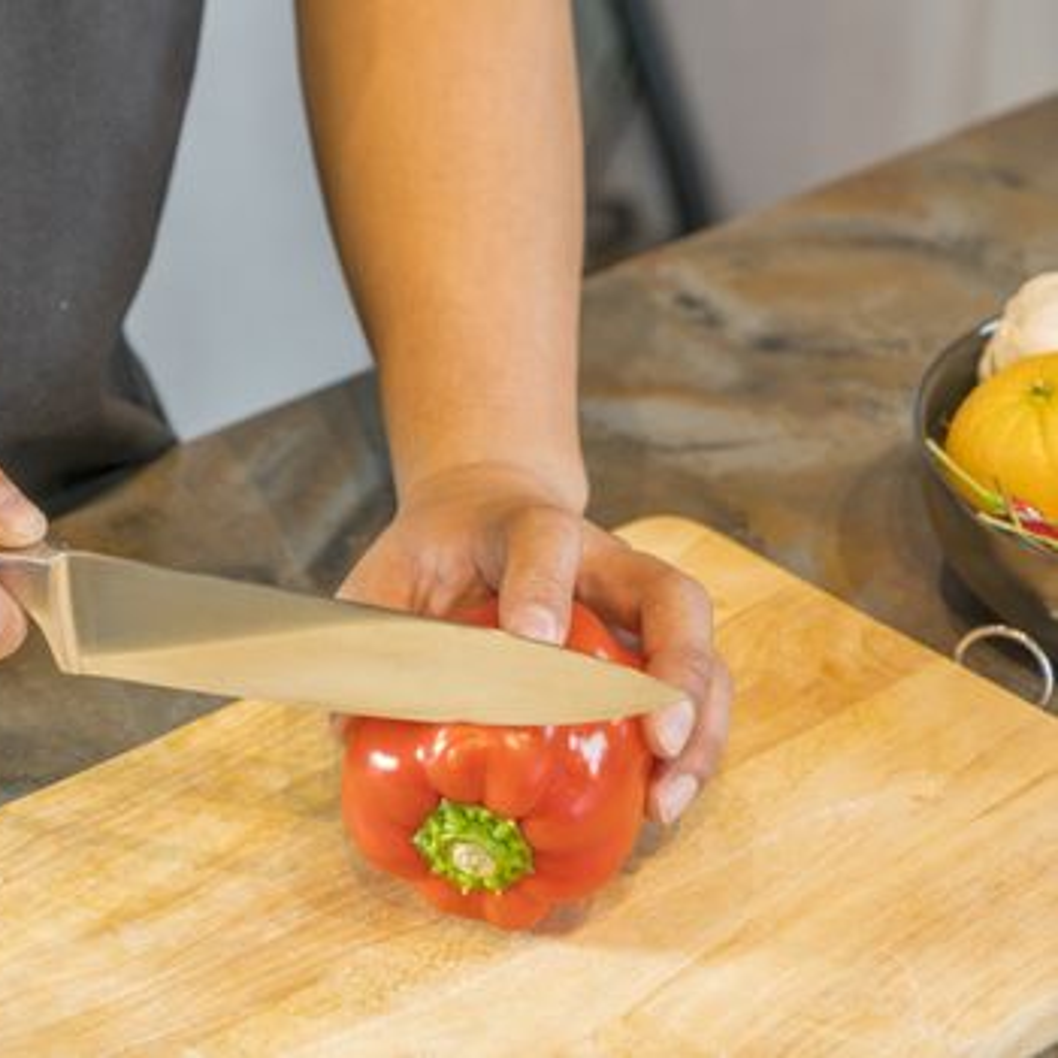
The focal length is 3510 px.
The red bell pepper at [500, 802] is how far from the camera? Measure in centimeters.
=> 100.2 cm
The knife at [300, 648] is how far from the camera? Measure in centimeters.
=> 99.5 cm
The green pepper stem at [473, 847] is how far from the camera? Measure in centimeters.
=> 99.8 cm
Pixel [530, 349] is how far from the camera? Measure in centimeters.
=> 116.5 cm
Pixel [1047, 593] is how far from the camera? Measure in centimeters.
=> 109.5 cm
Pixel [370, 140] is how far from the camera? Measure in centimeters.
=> 120.4 cm
